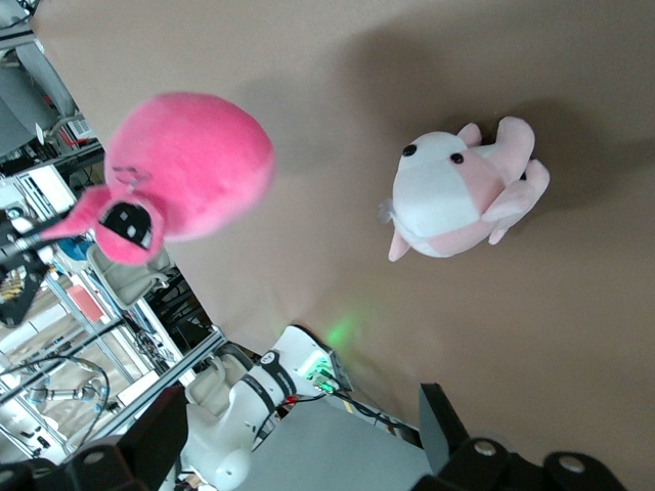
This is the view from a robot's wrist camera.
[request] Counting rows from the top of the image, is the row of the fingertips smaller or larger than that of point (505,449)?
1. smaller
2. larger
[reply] 1.
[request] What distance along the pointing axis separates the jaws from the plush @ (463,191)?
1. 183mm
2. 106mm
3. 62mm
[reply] 1.
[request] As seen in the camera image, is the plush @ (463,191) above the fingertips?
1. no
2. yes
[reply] 2.
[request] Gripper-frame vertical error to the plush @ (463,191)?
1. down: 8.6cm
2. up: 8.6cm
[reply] 2.
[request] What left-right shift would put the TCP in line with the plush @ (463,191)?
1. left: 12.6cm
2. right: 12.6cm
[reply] 2.
